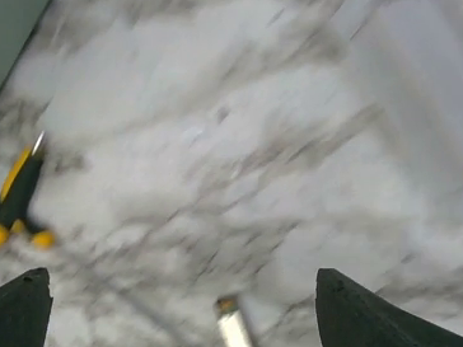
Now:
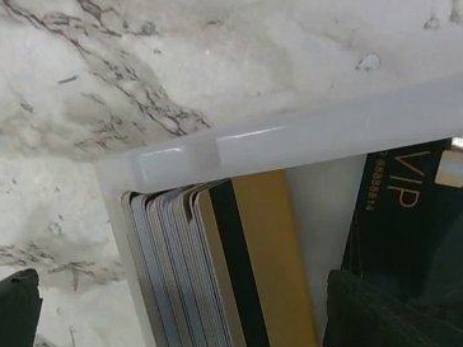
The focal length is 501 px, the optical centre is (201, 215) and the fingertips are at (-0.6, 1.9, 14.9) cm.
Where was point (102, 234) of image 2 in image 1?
[325, 113]
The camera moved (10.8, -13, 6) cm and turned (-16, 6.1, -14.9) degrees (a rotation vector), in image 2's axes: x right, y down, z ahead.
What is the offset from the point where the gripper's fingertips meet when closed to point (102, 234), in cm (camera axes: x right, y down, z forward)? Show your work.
Same point in image 1: (325, 113)
Lens distortion: small
With the camera's turn undone = (325, 113) rotated by (16, -6.1, 14.9) degrees = (321, -7)
Shift in y = -7 - 234 = -241 px
Pixels from centre = -7 - 215 = -222 px
Depth = (focal length * move down - pixels from centre * move ahead) / shift = (501 * (-13) - (-222) * 6) / (-241) = (-6513 - (-1332)) / (-241) = -5181 / (-241) = 21.5 cm
Right of the camera = (x - centre x) * depth / focal length = (102 - 201) * 21.5 / 501 = -4.2 cm
Down from the camera = (y - centre y) * depth / focal length = (234 - 215) * 21.5 / 501 = 0.8 cm
From the fingertips = (right, down, depth) - fingertips = (-4.2, 0.8, 21.5) - (-0.6, 1.9, 14.9) = (-3.6, -1.1, 6.6) cm
Between the fingers? no
